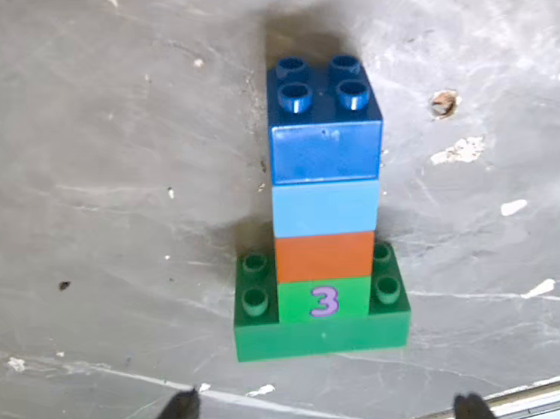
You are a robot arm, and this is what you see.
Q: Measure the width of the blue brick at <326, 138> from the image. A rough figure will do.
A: Width-wise, the blue brick at <326, 138> comes in at 3 cm.
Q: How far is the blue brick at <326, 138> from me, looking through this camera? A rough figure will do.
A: Relative to the camera, the blue brick at <326, 138> sits at a depth of 14 cm.
